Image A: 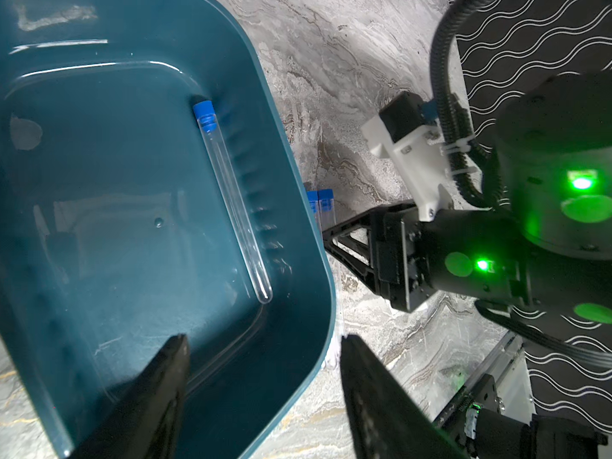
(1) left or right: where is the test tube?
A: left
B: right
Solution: A
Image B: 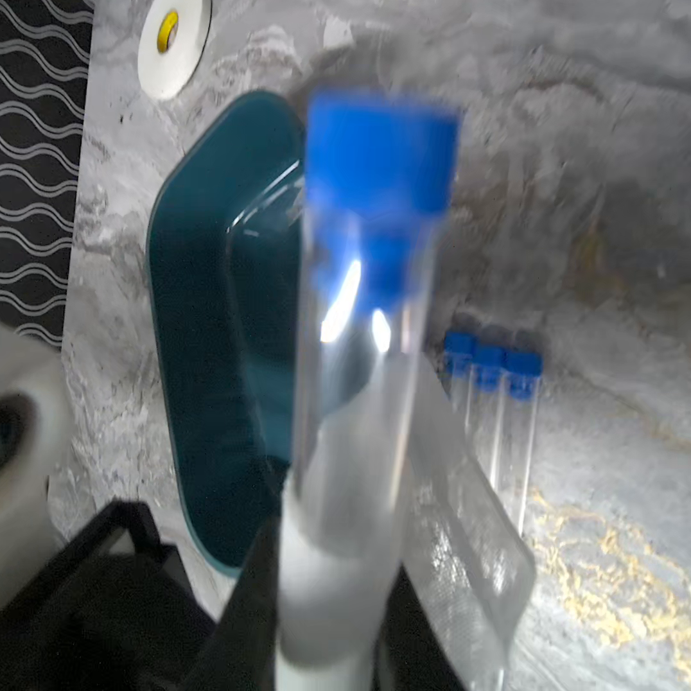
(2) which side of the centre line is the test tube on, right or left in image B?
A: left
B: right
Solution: B
